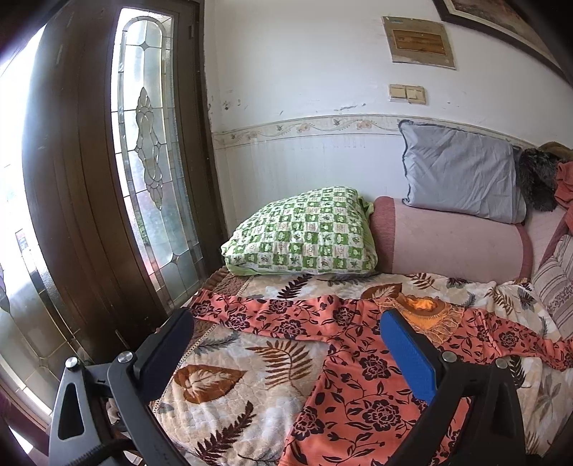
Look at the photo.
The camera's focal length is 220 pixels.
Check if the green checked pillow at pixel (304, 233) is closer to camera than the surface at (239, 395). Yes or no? no
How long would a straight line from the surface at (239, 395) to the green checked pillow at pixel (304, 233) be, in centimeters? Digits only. 53.2
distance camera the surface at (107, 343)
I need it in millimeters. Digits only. 633
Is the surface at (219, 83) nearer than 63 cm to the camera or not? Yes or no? no
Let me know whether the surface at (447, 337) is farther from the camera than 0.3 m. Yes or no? yes
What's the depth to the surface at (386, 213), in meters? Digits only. 0.813
